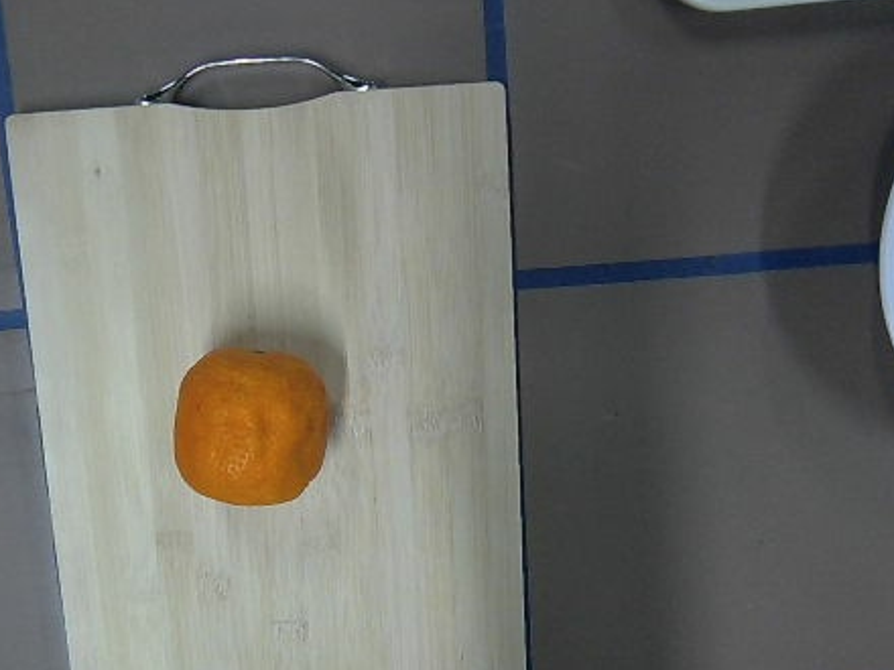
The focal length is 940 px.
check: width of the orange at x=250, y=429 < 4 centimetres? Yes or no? No
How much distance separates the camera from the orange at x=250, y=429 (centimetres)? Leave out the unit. 41.0
